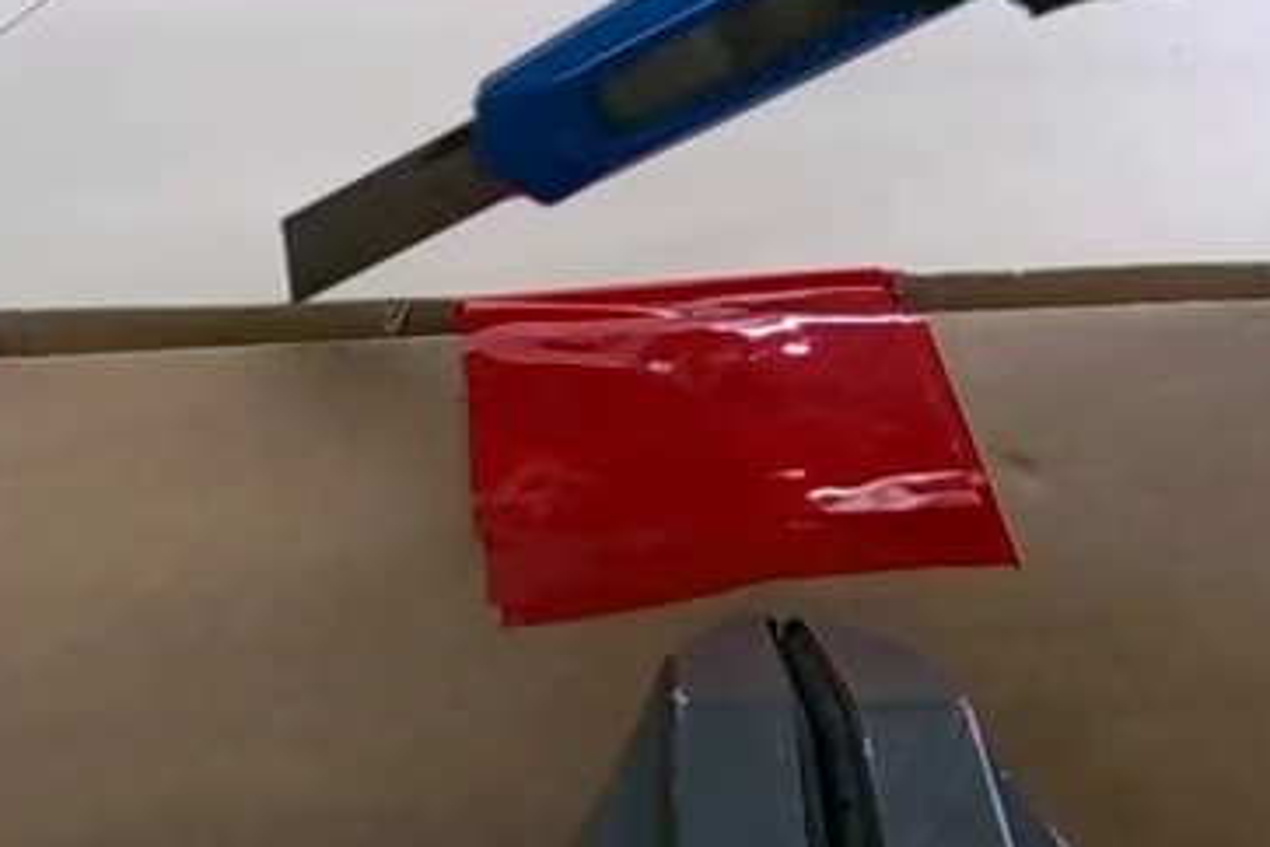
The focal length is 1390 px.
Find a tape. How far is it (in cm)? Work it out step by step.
Pixel: (729, 453)
Opposite edges: (470, 466), (959, 404)
Apparent size = √((959 − 470)² + (466 − 404)²) = 493 px
True size ≈ 5.1 cm
Distance = focal length × true size / apparent size = 1390 × 5.1 / 493 = 14.4 cm
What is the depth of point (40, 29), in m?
0.334
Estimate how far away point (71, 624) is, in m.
0.117
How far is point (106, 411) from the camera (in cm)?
13.7
